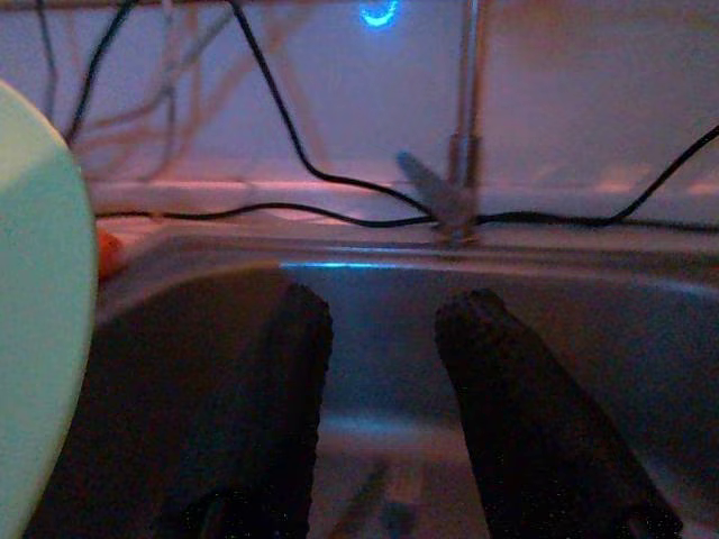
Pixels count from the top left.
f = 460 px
Operator: What distance separates the surface at (522, 124) from the surface at (53, 143), in m?
Robot: Approx. 0.369 m
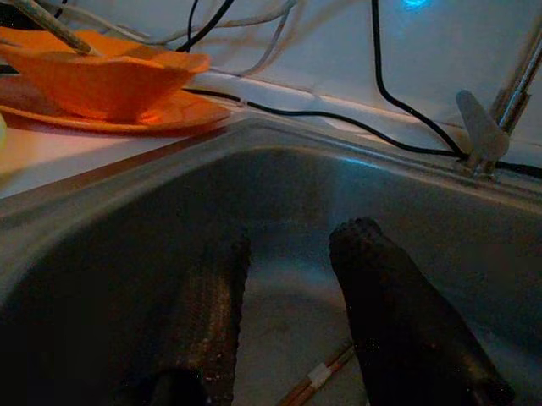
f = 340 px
Operator: What distance separates the surface at (483, 178) from the surface at (330, 215), in m?
Robot: Approx. 0.163 m
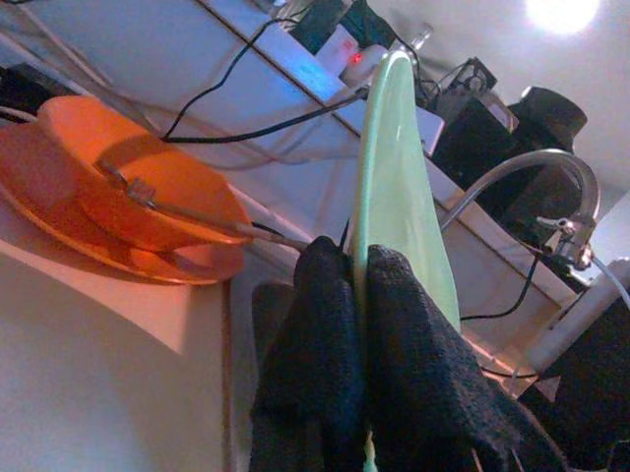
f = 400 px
Operator: What distance separates the surface at (205, 210) from the surface at (167, 180), in m?
Robot: Approx. 0.049 m
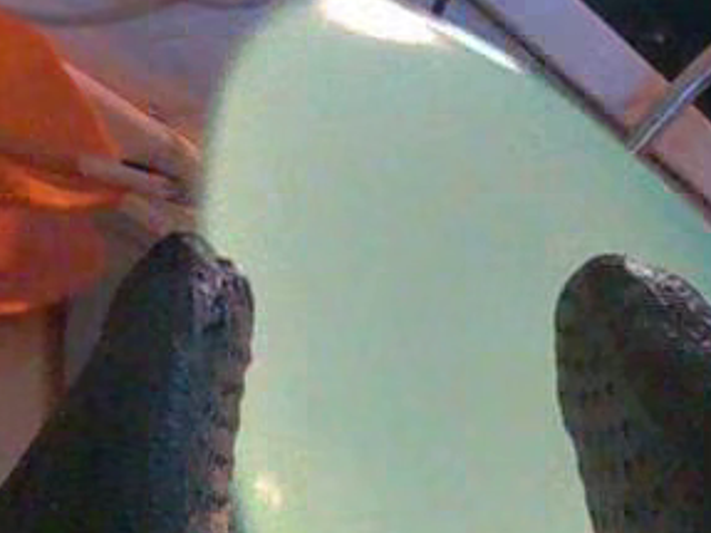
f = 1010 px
Operator: What distance separates the surface at (33, 397) from the surface at (449, 172), in m?
Robot: Approx. 0.167 m
